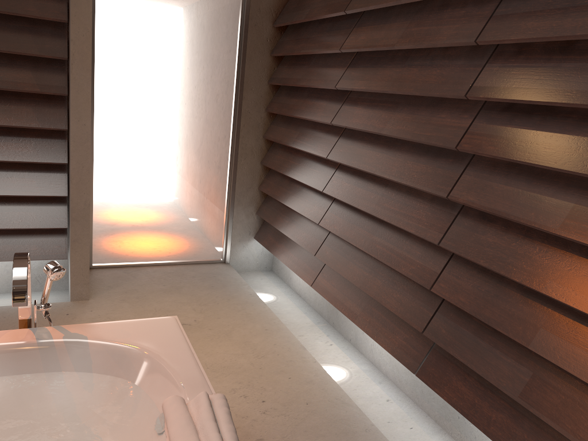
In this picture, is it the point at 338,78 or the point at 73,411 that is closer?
the point at 73,411

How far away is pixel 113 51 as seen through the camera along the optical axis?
3.15 metres

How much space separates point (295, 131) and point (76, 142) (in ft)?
4.30

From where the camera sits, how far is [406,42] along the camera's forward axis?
2174 millimetres

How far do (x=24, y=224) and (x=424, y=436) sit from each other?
7.77 feet

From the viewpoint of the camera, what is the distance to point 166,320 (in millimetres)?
1704

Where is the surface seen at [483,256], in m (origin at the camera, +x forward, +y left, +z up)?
(1.80, -0.67, -0.13)

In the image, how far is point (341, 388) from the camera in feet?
8.07

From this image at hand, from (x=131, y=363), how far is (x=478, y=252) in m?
1.22

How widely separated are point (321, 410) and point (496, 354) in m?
0.77

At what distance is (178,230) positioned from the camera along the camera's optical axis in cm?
362

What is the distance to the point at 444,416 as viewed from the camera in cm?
222

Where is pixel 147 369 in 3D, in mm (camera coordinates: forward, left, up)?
(1471, 422, -431)

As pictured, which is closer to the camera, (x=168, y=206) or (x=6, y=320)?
(x=6, y=320)

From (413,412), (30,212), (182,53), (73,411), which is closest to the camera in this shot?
(73,411)

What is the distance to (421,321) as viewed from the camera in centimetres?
212

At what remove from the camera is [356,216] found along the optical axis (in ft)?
8.70

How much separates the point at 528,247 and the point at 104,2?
274cm

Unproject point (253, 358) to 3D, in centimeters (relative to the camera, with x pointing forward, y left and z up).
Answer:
(251, 20, -68)

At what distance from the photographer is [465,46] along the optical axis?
200 cm

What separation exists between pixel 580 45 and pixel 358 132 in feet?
4.10

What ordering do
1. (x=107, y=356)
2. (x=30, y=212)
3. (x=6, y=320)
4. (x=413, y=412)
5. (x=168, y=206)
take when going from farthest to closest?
(x=168, y=206) → (x=30, y=212) → (x=6, y=320) → (x=413, y=412) → (x=107, y=356)
